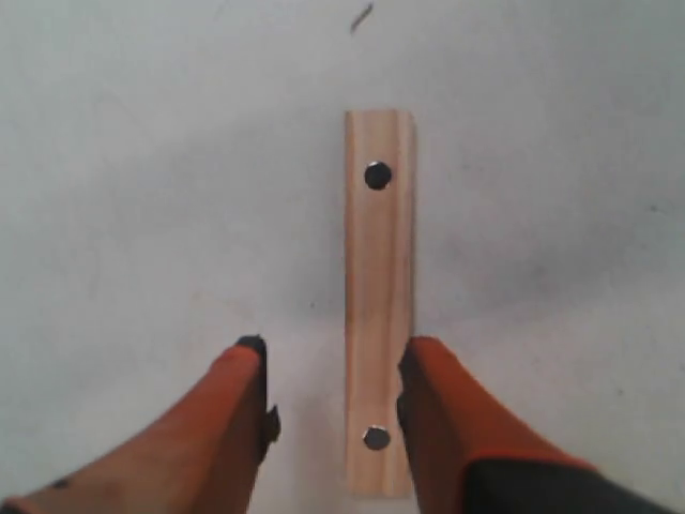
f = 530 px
In this image, is the loose wooden stick at x=380, y=278 less than 8 centimeters from the tips of the fingers?
Answer: yep
